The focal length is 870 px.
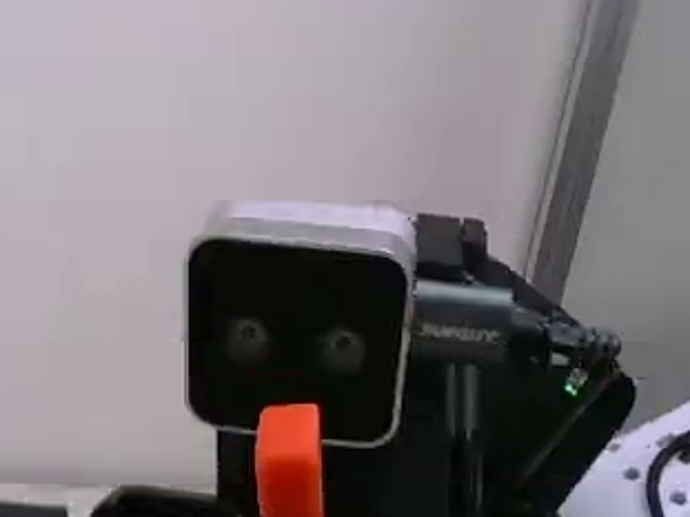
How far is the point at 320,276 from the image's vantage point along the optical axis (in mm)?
150

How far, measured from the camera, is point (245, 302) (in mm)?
151

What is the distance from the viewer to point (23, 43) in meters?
0.786

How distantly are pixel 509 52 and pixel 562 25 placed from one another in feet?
0.189

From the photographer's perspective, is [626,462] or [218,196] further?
[218,196]

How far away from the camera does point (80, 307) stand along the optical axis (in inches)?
34.77

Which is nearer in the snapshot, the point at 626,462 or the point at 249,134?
the point at 626,462

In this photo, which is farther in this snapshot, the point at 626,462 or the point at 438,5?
the point at 438,5

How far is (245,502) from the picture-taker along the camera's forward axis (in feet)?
0.577

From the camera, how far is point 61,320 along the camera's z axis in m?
0.885

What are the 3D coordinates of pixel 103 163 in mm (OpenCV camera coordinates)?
(-236, -92, 836)

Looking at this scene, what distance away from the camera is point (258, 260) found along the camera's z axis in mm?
149

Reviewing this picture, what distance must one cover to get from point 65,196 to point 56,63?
128mm

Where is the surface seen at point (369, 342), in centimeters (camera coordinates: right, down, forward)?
(0.4, 1.5, 15.4)

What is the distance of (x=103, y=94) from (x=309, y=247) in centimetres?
71.9

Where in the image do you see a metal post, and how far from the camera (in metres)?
(620,7), 0.830 metres

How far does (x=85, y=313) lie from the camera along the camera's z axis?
0.887 metres

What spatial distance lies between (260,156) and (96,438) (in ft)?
1.187
